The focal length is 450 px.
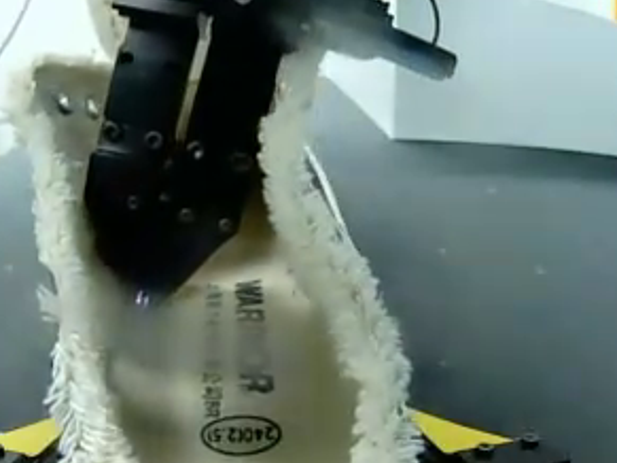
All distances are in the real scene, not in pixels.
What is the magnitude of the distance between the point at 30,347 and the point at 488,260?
201 millimetres

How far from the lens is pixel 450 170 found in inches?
12.31

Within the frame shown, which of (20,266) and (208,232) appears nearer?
(208,232)

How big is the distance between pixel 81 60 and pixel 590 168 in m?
0.397

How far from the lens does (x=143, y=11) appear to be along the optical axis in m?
0.098

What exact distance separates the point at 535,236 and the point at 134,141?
0.685 feet

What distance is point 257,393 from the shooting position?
0.104 metres

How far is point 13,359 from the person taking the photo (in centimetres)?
13.0

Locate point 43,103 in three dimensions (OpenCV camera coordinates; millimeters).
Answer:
(-72, -37, 106)

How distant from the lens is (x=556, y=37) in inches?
13.21

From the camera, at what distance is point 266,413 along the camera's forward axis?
99 millimetres

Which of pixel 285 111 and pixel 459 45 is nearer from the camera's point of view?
pixel 285 111

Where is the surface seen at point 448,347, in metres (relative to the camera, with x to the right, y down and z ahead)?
(0.050, 0.040, 0.150)

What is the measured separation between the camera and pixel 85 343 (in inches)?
3.01

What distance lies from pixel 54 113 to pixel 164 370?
78mm

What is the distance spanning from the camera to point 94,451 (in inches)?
2.42

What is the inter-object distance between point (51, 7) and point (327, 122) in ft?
4.148

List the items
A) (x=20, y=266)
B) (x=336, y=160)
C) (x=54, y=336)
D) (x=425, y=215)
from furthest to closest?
(x=336, y=160)
(x=425, y=215)
(x=20, y=266)
(x=54, y=336)

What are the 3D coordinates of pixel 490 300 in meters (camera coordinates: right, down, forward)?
(0.077, 0.027, 0.175)

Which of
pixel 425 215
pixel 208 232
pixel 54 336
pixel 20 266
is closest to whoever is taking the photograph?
pixel 208 232

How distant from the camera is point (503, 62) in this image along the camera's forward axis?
0.346 metres

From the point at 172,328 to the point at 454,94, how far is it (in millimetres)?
323
